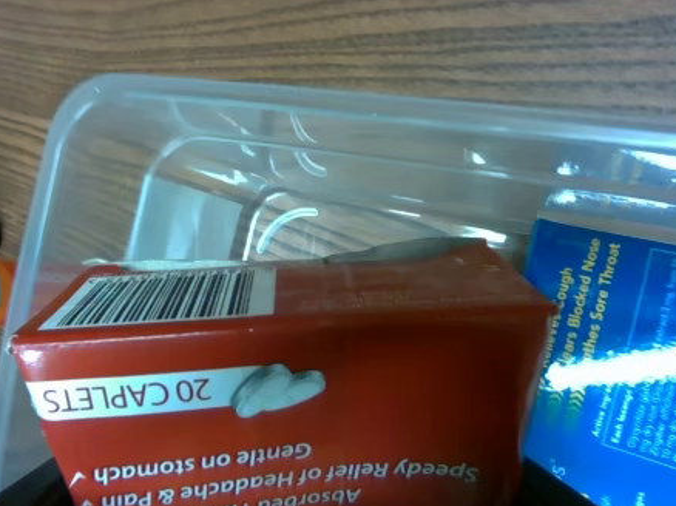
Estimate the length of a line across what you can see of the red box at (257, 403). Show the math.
True span ≈ 6.0 cm
Edges: (37, 412), (532, 392)
Span in the image = √((532 - 37)² + (412 - 392)²) = 495 px
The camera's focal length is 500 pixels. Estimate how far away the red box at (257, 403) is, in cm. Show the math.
Depth = focal length × true span / span in the image = 500 × 6.0 / 495 = 6.1 cm
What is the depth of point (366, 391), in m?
0.060
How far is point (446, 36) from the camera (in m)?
0.196
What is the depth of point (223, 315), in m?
0.059
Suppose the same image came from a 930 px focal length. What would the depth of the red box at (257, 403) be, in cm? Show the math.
Depth = focal length × true span / span in the image = 930 × 6.0 / 495 = 11.3 cm
